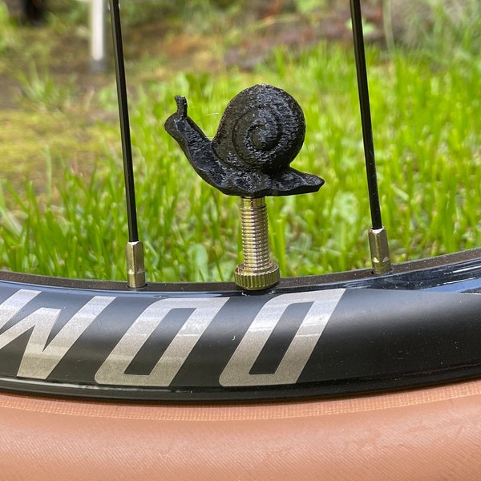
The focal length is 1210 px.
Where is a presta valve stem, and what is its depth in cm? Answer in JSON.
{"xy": [255, 248], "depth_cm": 28.6}
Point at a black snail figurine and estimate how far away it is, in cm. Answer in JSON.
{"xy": [248, 145], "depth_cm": 27.3}
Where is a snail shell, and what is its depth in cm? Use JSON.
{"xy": [260, 130], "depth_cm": 27.1}
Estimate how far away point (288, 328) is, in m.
0.268
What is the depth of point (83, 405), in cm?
27.7
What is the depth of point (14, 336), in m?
0.277
